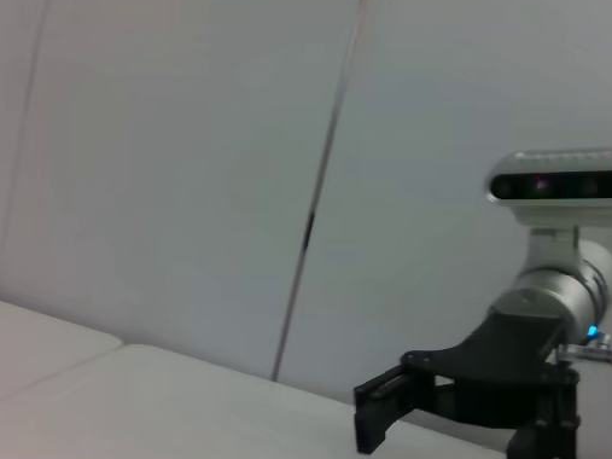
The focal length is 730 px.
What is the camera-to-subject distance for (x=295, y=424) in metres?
0.703

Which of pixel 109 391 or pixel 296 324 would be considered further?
pixel 296 324

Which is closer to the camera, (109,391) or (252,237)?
(109,391)

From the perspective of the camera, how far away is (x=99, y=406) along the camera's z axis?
0.643 m

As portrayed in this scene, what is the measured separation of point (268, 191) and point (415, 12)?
9.53 inches

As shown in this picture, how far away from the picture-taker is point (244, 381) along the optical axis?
0.795 metres

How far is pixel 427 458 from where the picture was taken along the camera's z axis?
69.8 centimetres

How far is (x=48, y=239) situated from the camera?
0.876 m

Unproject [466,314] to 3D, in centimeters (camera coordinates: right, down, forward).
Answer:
(16.8, 9.0, 77.9)

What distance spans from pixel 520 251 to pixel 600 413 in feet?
0.594

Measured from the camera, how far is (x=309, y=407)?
758mm

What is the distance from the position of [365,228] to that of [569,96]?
24.1 cm

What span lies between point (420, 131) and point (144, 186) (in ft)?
1.046

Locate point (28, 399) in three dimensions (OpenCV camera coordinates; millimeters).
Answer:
(-237, 145, 624)

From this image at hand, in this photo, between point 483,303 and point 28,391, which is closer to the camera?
point 28,391

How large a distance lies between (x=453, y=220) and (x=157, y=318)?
1.165ft

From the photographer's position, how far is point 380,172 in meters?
0.787

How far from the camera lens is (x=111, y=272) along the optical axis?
862 millimetres

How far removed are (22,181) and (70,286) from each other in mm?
139

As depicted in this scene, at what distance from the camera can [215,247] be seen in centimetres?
83.3

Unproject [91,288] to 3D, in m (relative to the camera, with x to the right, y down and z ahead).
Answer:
(-0.256, 0.070, 0.869)
